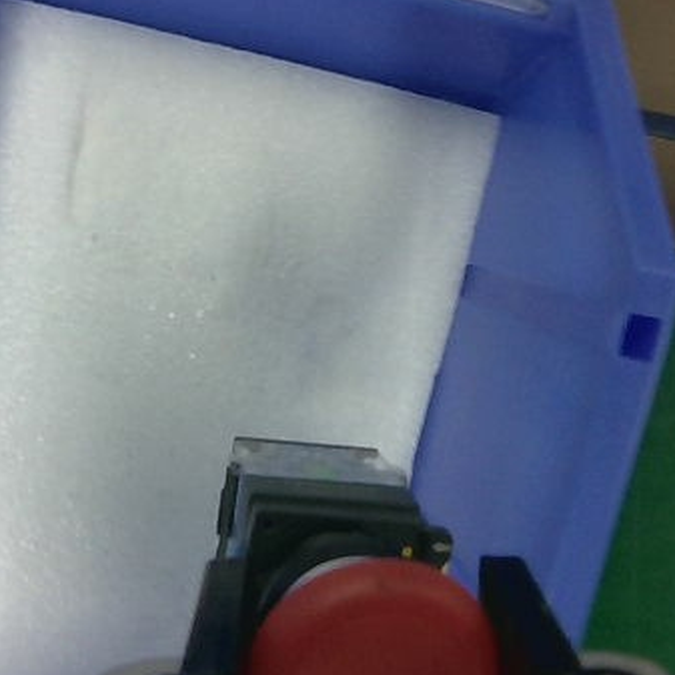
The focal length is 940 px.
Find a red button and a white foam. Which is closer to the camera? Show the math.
Red button: at (375, 655), depth ~ 13.2 cm
White foam: at (201, 245), depth ~ 31.3 cm
Comparison: 13.2 < 31.3
Closer to the camera: red button
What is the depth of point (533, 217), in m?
0.271
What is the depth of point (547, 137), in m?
0.272
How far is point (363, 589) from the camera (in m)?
0.133
